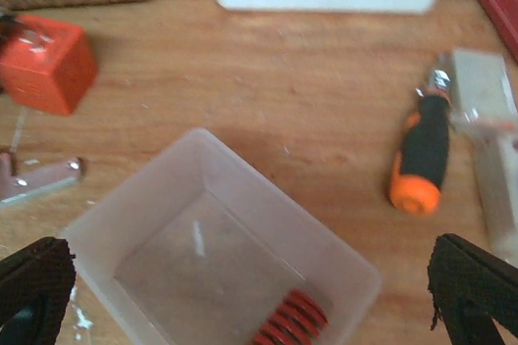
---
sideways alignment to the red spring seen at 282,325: 0.018 m right
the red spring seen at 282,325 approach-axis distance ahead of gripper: 0.074 m
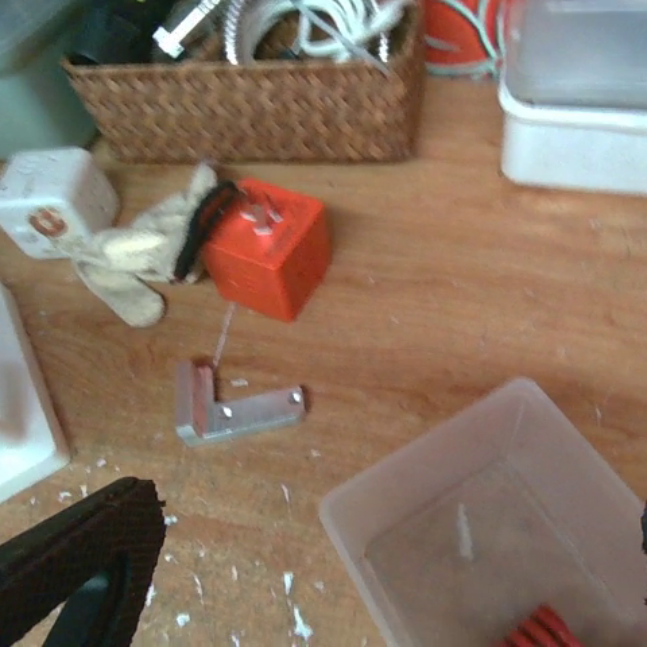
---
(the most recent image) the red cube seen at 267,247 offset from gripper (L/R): 0.081 m left
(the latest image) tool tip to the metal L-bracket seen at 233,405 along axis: 0.175 m
